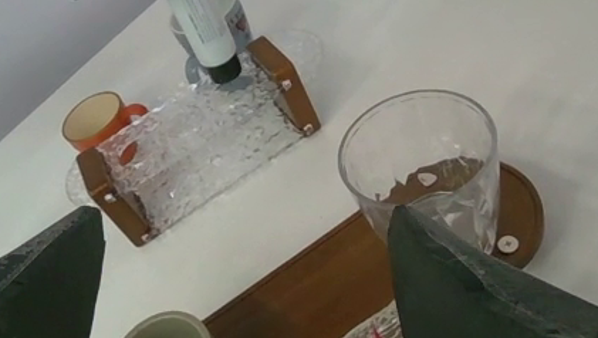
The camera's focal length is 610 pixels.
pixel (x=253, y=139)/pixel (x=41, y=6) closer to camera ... Pixel (x=253, y=139).
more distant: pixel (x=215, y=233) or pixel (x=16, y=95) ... Pixel (x=16, y=95).
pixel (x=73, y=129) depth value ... 56.6 cm.
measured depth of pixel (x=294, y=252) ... 46.0 cm.
